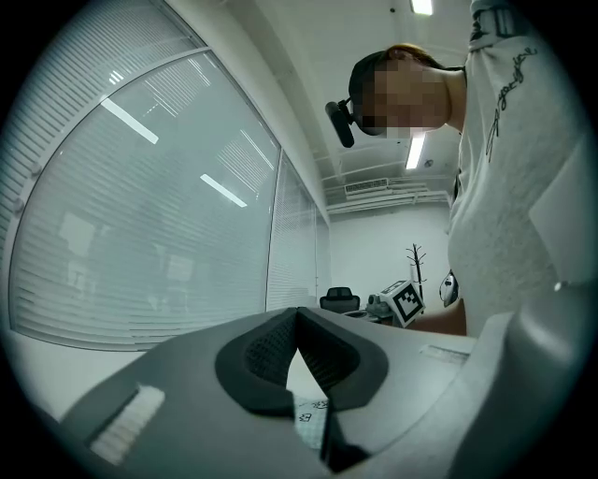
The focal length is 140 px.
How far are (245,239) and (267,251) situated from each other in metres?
0.208

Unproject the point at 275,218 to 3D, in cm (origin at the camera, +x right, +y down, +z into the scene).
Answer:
(-17.1, -14.1, 102.3)

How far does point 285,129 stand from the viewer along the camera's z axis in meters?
1.371

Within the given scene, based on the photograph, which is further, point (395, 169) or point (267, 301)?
point (395, 169)

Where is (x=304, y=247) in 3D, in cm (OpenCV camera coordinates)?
(6.3, 10.7, 151.3)

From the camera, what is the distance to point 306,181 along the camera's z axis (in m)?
1.824

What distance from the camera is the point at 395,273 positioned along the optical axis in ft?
7.659

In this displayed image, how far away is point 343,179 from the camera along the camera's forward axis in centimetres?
284.5

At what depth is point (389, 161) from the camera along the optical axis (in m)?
2.270

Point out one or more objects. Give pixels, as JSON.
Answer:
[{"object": "pouch", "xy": [314, 416]}]

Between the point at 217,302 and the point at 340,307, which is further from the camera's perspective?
the point at 340,307

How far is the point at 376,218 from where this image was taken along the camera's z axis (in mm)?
2891

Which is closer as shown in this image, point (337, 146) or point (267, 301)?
point (267, 301)

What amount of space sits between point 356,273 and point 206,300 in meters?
2.649

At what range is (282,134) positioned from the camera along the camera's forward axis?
4.226 feet

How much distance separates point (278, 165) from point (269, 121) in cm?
43.2

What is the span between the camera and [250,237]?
0.786 meters

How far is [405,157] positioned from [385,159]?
1.301 ft
